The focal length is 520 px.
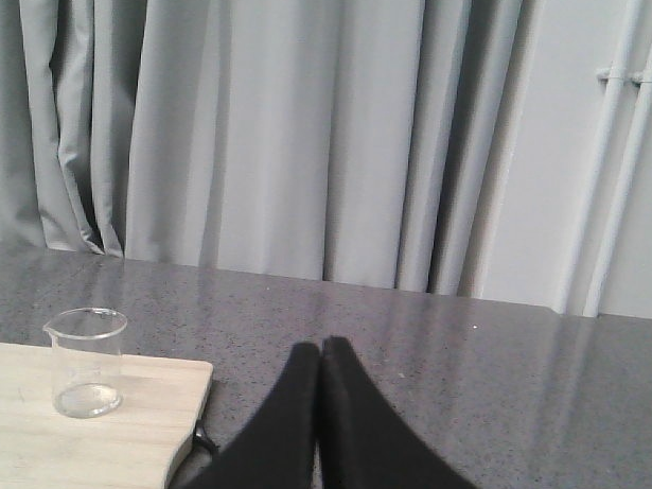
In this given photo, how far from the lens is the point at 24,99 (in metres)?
0.718

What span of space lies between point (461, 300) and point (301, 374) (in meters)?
0.713

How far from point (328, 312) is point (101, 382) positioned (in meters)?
0.332

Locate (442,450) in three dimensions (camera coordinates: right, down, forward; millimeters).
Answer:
(90, 158, 405)

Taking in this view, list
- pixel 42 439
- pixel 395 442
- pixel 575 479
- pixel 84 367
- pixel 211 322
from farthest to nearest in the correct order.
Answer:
pixel 211 322, pixel 575 479, pixel 84 367, pixel 42 439, pixel 395 442

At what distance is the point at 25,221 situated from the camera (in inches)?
29.73

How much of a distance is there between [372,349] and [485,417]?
0.144 m

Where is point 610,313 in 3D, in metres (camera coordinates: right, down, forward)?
(0.437, 0.106, 0.807)

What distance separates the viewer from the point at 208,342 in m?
0.534

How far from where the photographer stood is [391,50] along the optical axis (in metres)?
0.712

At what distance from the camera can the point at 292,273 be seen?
30.77 inches

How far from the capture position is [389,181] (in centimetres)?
75.2

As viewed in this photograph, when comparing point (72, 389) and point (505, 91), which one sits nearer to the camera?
point (72, 389)

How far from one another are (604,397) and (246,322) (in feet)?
1.258

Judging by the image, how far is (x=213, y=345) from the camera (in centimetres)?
53.0

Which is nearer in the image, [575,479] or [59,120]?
[575,479]

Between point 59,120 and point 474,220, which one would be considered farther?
point 474,220

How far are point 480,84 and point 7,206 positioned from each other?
68.9 centimetres

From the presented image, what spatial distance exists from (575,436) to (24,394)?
43.8cm

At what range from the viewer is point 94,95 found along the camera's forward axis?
27.57 inches

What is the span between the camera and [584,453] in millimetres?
428

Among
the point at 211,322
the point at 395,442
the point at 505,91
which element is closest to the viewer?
the point at 395,442

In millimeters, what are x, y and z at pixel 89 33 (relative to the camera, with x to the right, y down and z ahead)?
(-309, -276, 682)
